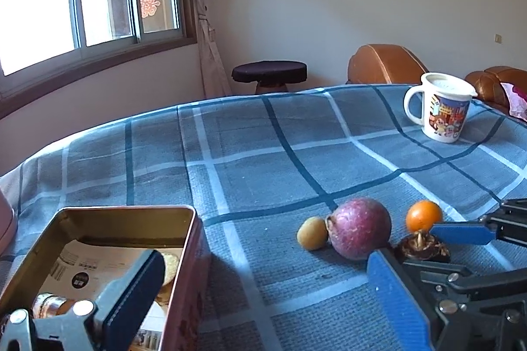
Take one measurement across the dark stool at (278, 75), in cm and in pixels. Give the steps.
Physical size ≈ 56.6 cm
Edge pixels: (233, 80), (306, 73)
Size in pixels = sqrt((306 - 233)^2 + (80 - 73)^2) = 73 px
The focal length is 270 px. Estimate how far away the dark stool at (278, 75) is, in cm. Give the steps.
Distance from the camera = focal length * physical size / size in pixels = 270 * 56.6 / 73 = 209.3 cm
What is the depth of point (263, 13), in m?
2.109
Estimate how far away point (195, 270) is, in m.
0.165
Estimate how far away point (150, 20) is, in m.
1.665
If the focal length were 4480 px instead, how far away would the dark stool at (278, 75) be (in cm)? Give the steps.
Distance from the camera = focal length * physical size / size in pixels = 4480 * 56.6 / 73 = 3473.5 cm
